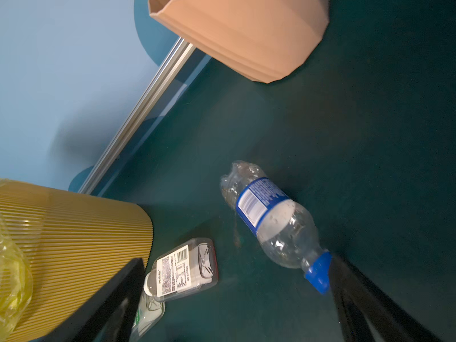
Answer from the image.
Q: which way should the gripper go, right or left, to line up with the blue cap at (316,274)?
A) left
B) right
A: B)
Q: Is a 2 cm forward movement of the gripper going to overshoot the blue cap at (316,274) with the fingertips?
A) No
B) Yes
A: A)
Q: If the goal is alignment with the blue label, is the correct sideways move for the gripper right or left?
A) left
B) right
A: B)
Q: Measured from the blue label, is the blue cap at (316,274) up or down in the camera frame?
A) down
B) up
A: A)
